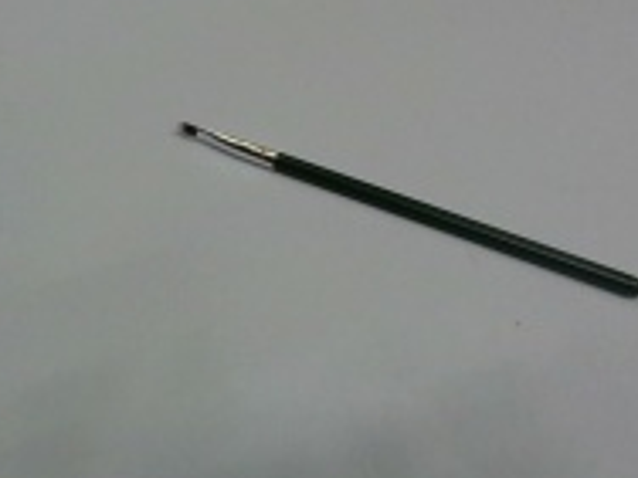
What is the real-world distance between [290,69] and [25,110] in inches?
3.98

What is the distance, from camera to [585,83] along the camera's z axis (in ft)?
0.98

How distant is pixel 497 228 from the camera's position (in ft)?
0.76

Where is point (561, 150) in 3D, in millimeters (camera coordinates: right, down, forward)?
(84, -31, 267)

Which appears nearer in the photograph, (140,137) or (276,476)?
(276,476)

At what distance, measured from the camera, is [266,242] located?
0.723ft

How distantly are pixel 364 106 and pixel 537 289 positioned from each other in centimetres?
9.3

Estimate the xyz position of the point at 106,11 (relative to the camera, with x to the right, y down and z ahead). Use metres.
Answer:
(-0.091, -0.097, 0.300)

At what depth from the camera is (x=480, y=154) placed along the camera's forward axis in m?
0.26

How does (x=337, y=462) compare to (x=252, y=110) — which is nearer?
(x=337, y=462)

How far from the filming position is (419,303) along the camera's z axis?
0.694 feet

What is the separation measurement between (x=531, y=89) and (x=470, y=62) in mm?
26

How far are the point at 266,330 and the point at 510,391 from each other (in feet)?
0.21

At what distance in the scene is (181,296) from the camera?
203 mm

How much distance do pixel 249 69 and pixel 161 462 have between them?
161mm

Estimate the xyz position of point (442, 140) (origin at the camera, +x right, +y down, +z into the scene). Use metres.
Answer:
(0.043, -0.035, 0.264)

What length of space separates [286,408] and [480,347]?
2.18 inches

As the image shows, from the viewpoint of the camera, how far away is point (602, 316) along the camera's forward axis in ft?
0.71

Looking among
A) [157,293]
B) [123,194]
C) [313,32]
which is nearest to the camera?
[157,293]

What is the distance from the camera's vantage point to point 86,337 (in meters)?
0.19

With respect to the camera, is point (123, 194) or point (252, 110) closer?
point (123, 194)

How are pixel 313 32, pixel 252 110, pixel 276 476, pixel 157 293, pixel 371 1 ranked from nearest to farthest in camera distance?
pixel 276 476
pixel 157 293
pixel 252 110
pixel 313 32
pixel 371 1

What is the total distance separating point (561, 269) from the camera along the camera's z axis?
227mm
